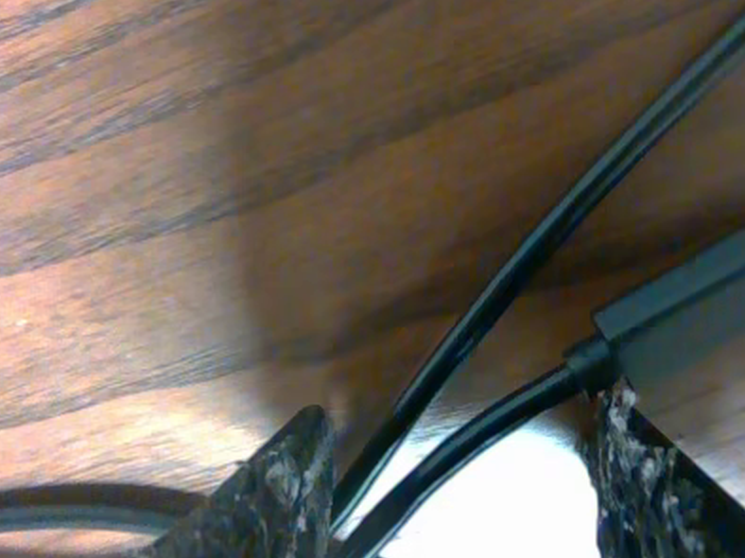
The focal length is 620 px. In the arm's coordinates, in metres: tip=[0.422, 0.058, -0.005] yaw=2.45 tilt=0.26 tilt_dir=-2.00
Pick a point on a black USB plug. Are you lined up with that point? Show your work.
Black USB plug: pixel (742, 282)
Going straight down, the gripper lands at: (448, 451)
Gap right in the picture ≈ 0.041 m
Gap up in the picture ≈ 0.031 m
Picture right, in the arm's axes = (cos(yaw), sin(yaw)) = (cos(2.45), sin(2.45)) = (-0.770, 0.638)
Picture up, in the arm's axes = (-sin(yaw), cos(yaw)) = (-0.638, -0.770)
Move = gap right × picture right + gap up × picture up = 0.041 × (-0.770, 0.638) + 0.031 × (-0.638, -0.770) = (-0.051, 0.002) m
Goal = tip + move = (0.422, 0.058) + (-0.051, 0.002) = (0.371, 0.060) m
Length of the move = √((-0.051)² + 0.002²) = 0.051 m
Lined up (within 0.02 m)? 0.051 ≥ 0.02, so no
